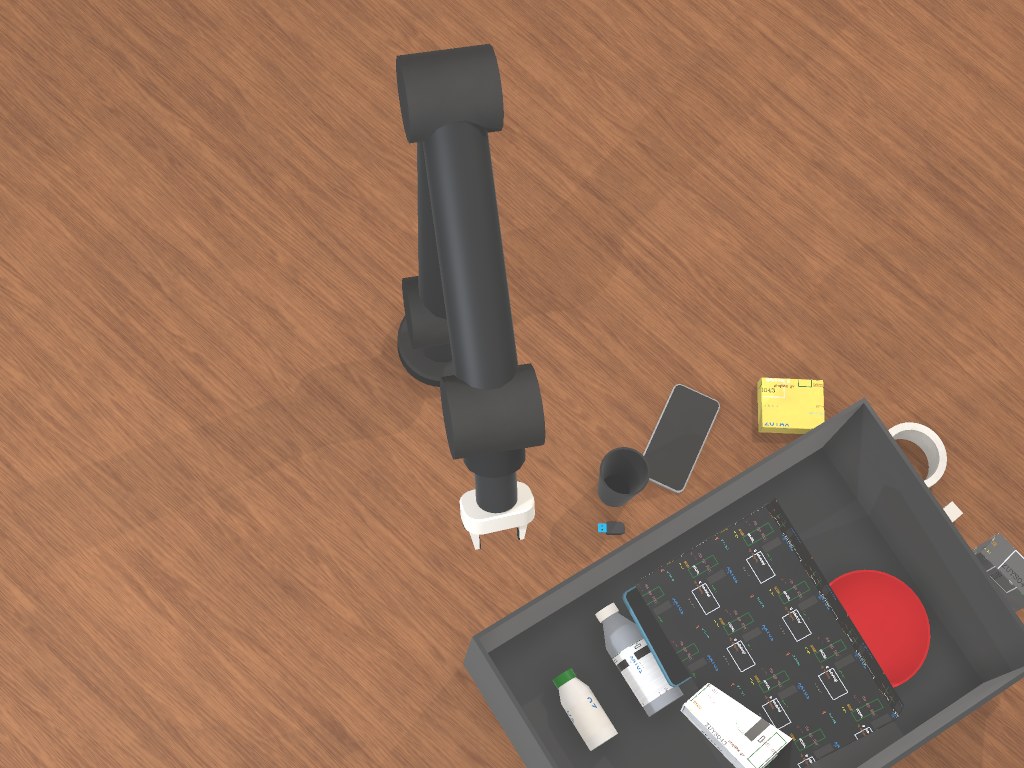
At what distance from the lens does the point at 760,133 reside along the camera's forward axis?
2576mm

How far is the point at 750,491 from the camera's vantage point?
7.875 ft

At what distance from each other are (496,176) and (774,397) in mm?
519

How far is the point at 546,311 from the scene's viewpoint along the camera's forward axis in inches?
96.95

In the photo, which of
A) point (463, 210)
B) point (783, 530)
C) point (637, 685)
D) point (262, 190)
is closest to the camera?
point (463, 210)

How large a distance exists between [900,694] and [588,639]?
1.416 ft

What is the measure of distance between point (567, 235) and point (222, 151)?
1.698 feet

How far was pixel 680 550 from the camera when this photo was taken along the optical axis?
7.769ft

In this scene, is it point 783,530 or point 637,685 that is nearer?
point 783,530

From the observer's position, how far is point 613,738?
2283 mm

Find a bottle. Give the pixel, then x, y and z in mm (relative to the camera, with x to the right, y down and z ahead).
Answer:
[636, 661], at (164, 366, 2262)

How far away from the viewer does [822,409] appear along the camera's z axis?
2.421 meters

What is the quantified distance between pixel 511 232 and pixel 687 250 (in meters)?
0.259

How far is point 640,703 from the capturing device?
2.277m

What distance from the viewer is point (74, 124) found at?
249.3cm

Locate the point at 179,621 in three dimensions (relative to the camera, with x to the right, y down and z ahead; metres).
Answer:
(-0.444, 0.317, 2.287)

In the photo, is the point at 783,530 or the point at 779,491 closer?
the point at 783,530

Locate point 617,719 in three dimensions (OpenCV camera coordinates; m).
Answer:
(0.141, 0.448, 2.291)
